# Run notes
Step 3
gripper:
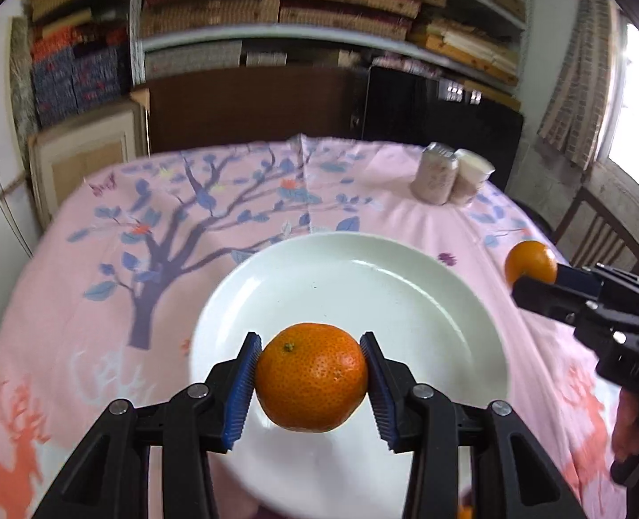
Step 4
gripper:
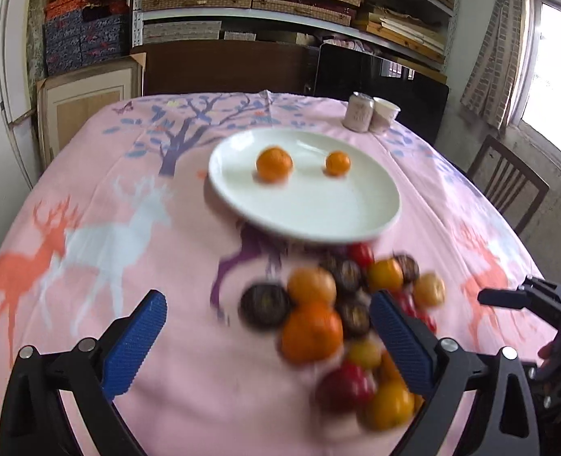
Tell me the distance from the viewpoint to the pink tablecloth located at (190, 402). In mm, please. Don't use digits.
one hundred thirty-five millimetres
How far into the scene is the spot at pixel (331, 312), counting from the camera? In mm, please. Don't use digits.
one hundred seventy-four millimetres
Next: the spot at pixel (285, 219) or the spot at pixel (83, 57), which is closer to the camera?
the spot at pixel (285, 219)
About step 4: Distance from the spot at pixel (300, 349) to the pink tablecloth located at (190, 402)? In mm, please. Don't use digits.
eighty-eight millimetres
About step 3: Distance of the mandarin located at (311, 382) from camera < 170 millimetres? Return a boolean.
true
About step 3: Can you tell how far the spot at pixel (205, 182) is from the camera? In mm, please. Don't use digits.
three hundred ninety-three millimetres
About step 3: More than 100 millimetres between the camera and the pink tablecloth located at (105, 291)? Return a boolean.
true
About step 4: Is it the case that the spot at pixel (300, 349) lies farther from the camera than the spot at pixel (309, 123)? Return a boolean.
false
